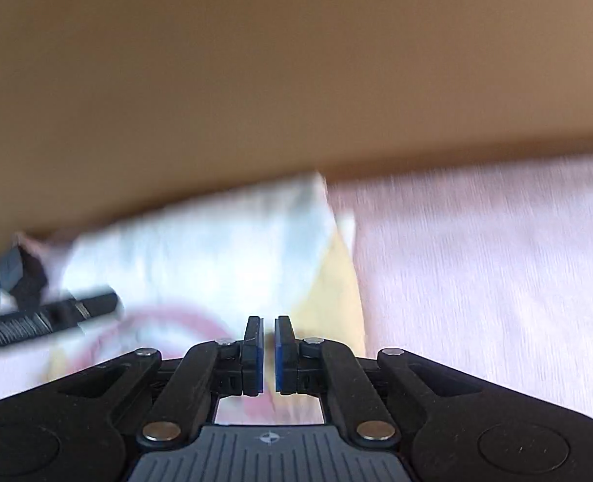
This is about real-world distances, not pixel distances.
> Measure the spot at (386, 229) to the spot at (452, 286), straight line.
0.052 m
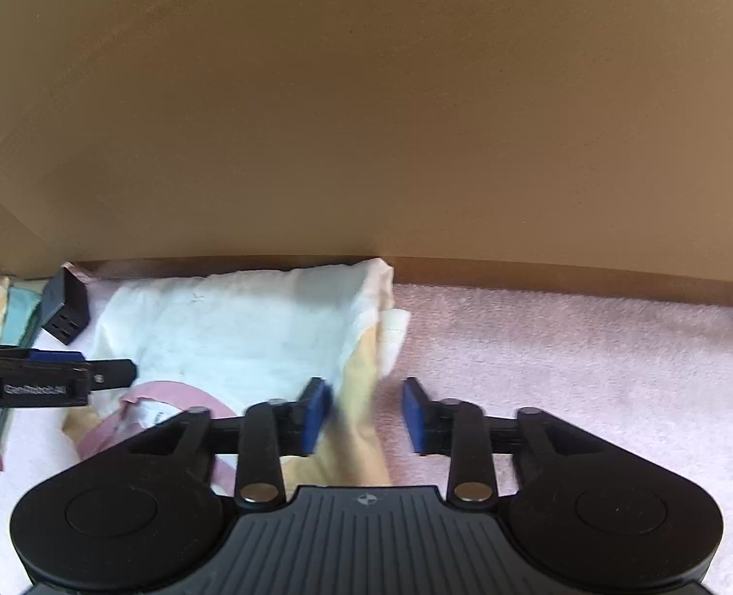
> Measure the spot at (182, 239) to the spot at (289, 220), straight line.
0.073 m
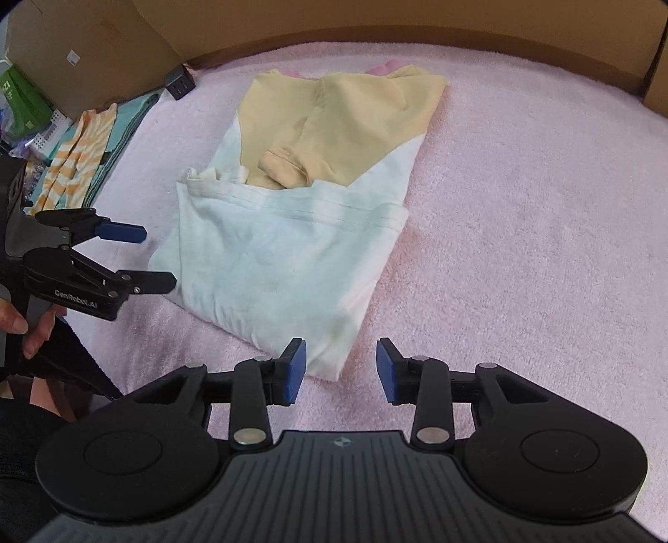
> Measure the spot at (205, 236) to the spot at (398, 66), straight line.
0.273 m
